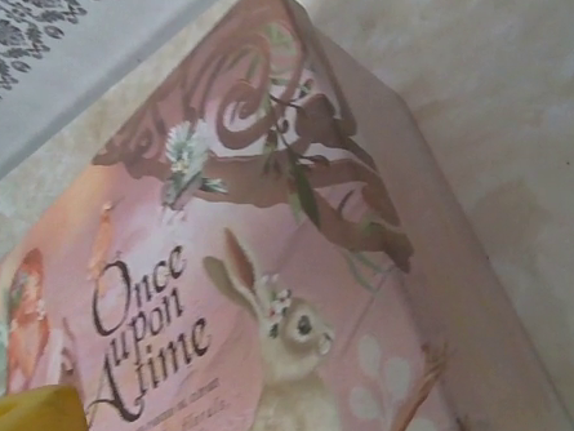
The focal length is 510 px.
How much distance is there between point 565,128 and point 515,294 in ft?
0.207

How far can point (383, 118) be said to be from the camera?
0.576 ft

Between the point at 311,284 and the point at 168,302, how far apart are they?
6.1cm

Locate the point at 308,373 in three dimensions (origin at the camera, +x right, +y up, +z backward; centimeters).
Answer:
(0.5, -3.7, -12.0)

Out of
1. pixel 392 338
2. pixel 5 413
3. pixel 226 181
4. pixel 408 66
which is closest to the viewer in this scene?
pixel 5 413

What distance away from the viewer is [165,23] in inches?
16.39

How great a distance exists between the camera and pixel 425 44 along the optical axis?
0.747 ft

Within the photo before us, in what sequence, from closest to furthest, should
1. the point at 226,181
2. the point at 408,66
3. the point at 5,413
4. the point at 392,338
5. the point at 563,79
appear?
the point at 5,413, the point at 392,338, the point at 226,181, the point at 563,79, the point at 408,66

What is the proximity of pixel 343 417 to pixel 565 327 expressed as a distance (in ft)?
0.310

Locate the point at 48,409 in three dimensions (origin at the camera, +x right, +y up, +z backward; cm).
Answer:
(-3.9, -3.2, -8.6)

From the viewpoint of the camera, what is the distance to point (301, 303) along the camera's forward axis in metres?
0.127

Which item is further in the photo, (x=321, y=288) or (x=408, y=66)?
(x=408, y=66)

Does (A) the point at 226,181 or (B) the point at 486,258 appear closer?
(A) the point at 226,181

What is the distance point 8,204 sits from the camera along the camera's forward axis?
1.742ft

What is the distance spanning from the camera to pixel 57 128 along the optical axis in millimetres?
505

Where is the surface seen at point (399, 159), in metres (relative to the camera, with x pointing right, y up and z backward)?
(0.036, 0.018, -0.161)

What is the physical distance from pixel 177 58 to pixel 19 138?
11.09 inches

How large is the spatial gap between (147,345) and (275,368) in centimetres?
6.0

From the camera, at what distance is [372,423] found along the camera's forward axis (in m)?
0.105

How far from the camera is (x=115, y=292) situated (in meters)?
0.191

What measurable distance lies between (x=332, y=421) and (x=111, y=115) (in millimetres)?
369

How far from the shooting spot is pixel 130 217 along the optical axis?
0.641 ft

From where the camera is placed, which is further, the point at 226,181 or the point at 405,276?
the point at 226,181
